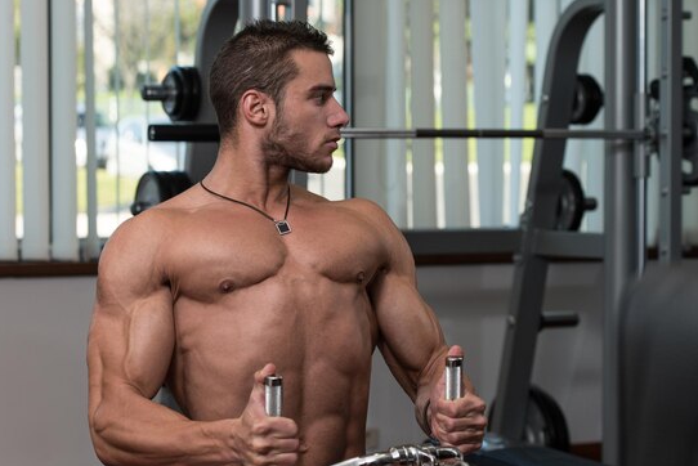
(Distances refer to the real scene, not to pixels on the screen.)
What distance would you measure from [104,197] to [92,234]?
103 millimetres

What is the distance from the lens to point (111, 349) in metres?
1.58

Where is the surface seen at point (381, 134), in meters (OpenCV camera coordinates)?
(0.06, -0.19, 2.52)

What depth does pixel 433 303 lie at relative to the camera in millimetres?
3626

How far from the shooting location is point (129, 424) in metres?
1.50

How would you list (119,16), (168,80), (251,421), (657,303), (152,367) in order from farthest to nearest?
(119,16) → (168,80) → (152,367) → (251,421) → (657,303)

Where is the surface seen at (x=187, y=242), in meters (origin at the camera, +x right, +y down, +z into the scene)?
(-0.21, 0.01, 1.65)

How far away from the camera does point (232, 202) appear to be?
1.73 meters

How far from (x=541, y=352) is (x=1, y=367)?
1.56 m

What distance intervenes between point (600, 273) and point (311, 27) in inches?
88.5

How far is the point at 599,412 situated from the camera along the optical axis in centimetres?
389

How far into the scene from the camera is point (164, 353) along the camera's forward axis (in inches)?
63.3

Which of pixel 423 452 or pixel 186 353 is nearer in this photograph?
pixel 423 452

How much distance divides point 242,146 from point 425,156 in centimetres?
186

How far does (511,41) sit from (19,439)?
1738 millimetres

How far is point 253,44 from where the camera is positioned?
1.72m

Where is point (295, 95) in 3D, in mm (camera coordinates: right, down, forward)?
(-71, -183, 1715)

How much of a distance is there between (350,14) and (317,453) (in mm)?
2031

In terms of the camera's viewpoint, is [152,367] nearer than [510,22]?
Yes

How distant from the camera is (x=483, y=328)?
12.1 ft

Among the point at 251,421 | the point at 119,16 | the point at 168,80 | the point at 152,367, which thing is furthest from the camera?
the point at 119,16

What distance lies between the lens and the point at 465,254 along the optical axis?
362 centimetres

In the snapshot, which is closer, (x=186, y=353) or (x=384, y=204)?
(x=186, y=353)
